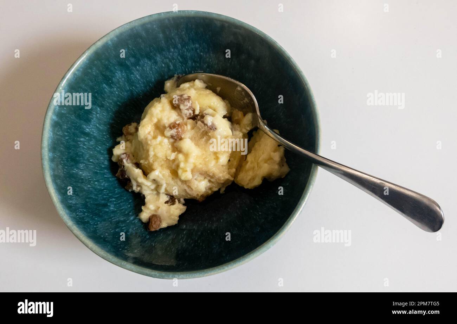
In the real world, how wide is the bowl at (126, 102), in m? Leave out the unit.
0.165
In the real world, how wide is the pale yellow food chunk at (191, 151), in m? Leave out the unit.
0.097
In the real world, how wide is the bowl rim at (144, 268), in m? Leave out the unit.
0.158
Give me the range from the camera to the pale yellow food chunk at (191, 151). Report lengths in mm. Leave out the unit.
290
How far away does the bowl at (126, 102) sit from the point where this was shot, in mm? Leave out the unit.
315
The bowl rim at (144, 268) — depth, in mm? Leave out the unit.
266
